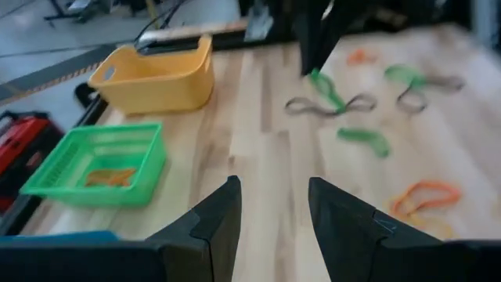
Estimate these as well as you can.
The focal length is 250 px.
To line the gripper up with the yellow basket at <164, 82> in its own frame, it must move 1 cm up.
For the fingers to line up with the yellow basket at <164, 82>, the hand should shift 15 cm left.
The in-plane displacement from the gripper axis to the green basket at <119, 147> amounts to 22 cm left and 8 cm down.
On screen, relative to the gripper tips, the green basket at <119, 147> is higher.
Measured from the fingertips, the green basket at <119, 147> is 35 cm away.
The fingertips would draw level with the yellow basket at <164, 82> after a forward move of 31 cm.
